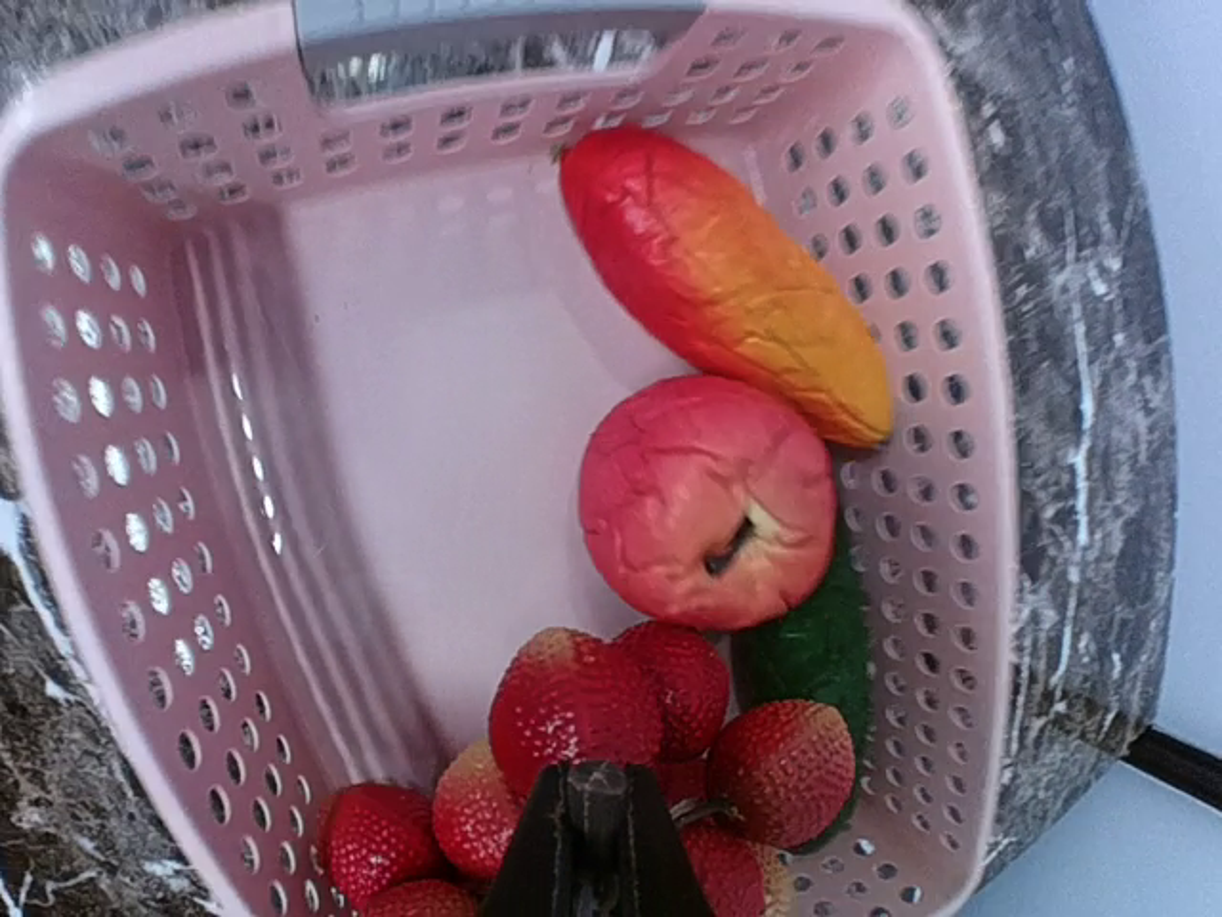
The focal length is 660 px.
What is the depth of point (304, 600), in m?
0.176
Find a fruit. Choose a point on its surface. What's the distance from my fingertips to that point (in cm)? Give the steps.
Where the fingertips would meet: at (595, 791), depth ≈ 9.4 cm
Fruit: at (707, 501), depth ≈ 14.6 cm
Forward = object depth - fingertip depth = 14.6 - 9.4 = 5.2 cm
Right of the fingertips ≈ 2.5 cm
Down from the fingertips ≈ -4.3 cm
Distance = √(forward² + right² + down²) = √(5.2² + 2.5² + (-4.3)²) = 7.2 cm
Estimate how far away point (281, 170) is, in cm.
13.9
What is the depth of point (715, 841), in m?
0.126
